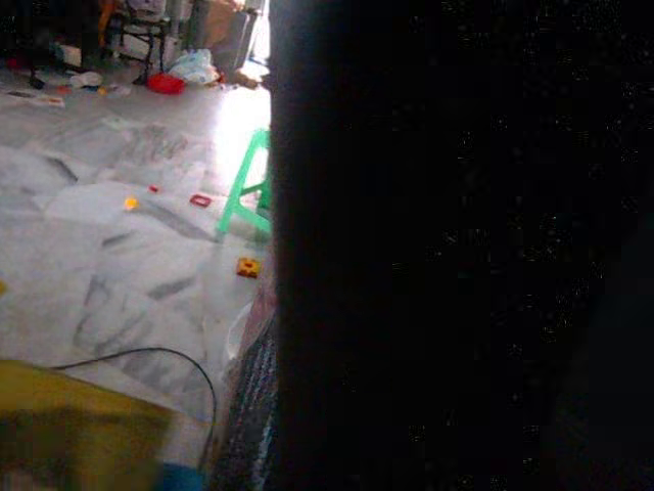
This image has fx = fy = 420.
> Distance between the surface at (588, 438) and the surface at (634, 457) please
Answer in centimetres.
2.1
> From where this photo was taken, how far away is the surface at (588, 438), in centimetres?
7.0
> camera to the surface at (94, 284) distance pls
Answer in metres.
1.075
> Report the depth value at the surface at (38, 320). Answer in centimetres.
94.3
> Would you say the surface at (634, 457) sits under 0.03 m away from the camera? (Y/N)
N
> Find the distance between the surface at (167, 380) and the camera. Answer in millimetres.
915
